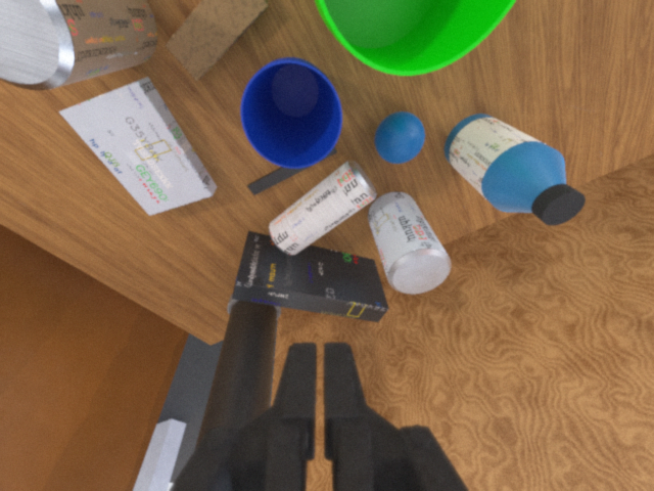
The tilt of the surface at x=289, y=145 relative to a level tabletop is 85 degrees.
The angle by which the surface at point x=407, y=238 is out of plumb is 0 degrees.
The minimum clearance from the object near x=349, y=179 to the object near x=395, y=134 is 26 mm.
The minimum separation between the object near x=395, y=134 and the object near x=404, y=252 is 50 mm.
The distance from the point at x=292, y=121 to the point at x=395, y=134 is 105 mm.
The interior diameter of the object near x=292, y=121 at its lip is 69 mm.
